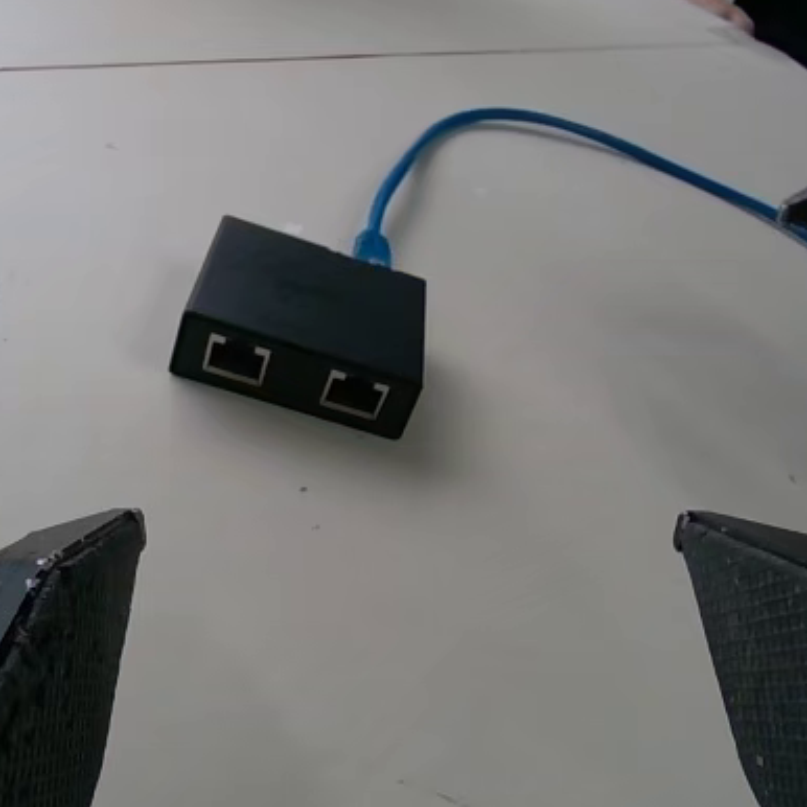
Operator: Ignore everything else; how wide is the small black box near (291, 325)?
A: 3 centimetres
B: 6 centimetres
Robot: B: 6 centimetres
